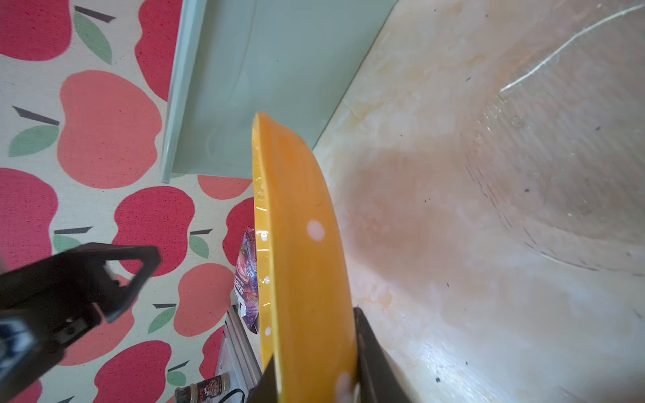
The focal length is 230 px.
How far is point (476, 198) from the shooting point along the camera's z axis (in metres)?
0.176

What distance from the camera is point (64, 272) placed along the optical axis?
183 millimetres

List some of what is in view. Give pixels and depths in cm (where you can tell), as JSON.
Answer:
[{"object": "spice jar", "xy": [206, 387], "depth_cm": 50.6}, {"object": "yellow white-dotted plate", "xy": [300, 244]}]

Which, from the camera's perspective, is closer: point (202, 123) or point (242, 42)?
point (242, 42)

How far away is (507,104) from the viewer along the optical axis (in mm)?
167

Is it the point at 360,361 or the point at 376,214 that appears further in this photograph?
the point at 376,214

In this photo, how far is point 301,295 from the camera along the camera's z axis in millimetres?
61

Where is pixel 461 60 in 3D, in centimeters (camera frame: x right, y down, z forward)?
(11.8, -10.8, 19.6)

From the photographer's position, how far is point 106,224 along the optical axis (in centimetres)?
42.0

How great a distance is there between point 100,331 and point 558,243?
28.10 inches

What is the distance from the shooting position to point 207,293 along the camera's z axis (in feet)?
1.855

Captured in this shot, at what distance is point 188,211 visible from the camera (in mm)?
498

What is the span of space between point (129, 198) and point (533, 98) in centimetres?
59.6

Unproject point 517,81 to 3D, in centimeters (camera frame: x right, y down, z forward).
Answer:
(13.9, -7.5, 16.4)

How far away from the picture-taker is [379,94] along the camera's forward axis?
0.878 ft

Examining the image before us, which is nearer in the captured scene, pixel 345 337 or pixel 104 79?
pixel 345 337

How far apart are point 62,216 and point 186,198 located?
182 mm

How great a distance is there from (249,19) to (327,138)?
0.550ft
